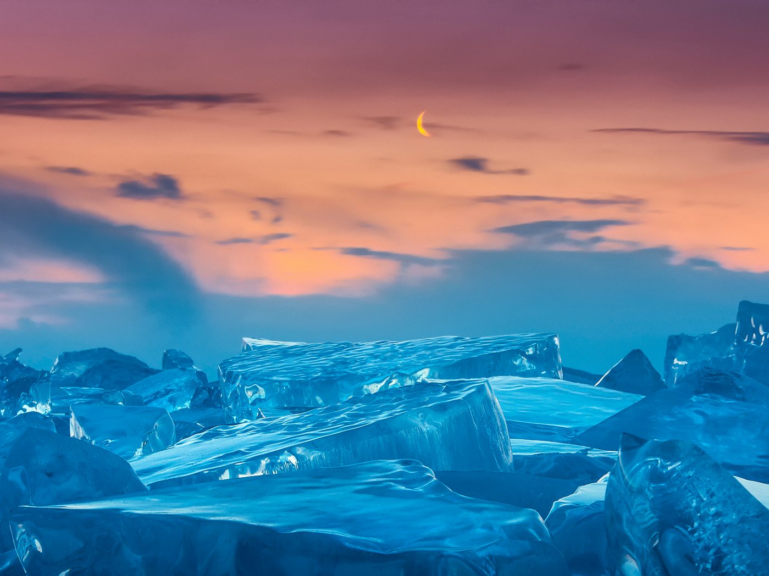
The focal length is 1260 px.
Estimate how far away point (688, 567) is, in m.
2.161
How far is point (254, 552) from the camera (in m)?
2.326
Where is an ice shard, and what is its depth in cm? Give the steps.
Pixel: (291, 570)
Opposite edges: (29, 574), (565, 570)
Apparent span = sqrt((565 - 29)**2 + (574 - 570)**2) = 536 px
Physical span ~ 100.0 cm
Depth = focal length * physical span / apparent span = 1260 * 100.0 / 536 = 235.1 cm
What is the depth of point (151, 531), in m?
2.398
